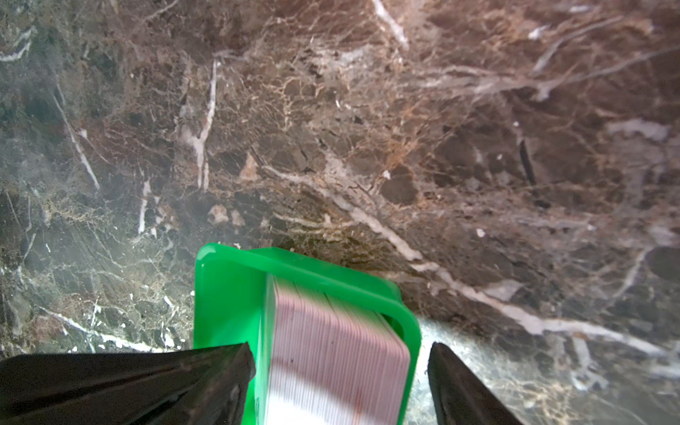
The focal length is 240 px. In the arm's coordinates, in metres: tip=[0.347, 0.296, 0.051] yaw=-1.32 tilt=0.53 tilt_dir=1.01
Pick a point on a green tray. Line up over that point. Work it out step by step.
Green tray: pixel (225, 316)
Where the gripper would land: (334, 357)
Offset right in the picture: about -0.058 m
Offset up in the picture: about 0.006 m
Picture right, in the arm's axes = (cos(yaw), sin(yaw)) = (cos(-1.32), sin(-1.32)) = (0.248, -0.969)
Picture up, in the arm's axes = (-sin(yaw), cos(yaw)) = (0.969, 0.248)
Move = offset right * picture right + offset up * picture up = -0.058 * (0.248, -0.969) + 0.006 * (0.969, 0.248) = (-0.009, 0.058) m
Goal = tip + move = (0.347, 0.296) + (-0.009, 0.058) = (0.338, 0.354) m
Distance to move = sqrt((-0.009)^2 + 0.058^2) = 0.059 m
Lined up before the move (within 0.02 m)? 0.059 >= 0.02, so no
